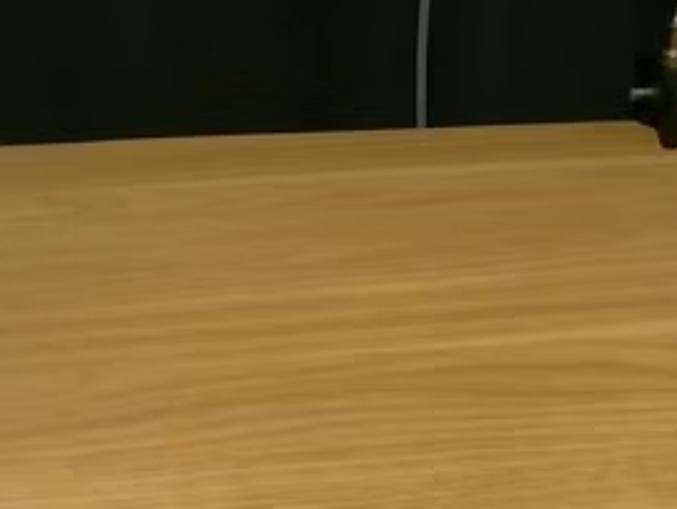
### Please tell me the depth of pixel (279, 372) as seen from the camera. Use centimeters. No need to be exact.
39 centimeters

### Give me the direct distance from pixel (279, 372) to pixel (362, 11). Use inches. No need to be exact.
15 inches

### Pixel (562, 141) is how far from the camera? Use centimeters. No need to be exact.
60 centimeters

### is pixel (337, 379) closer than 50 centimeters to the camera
Yep

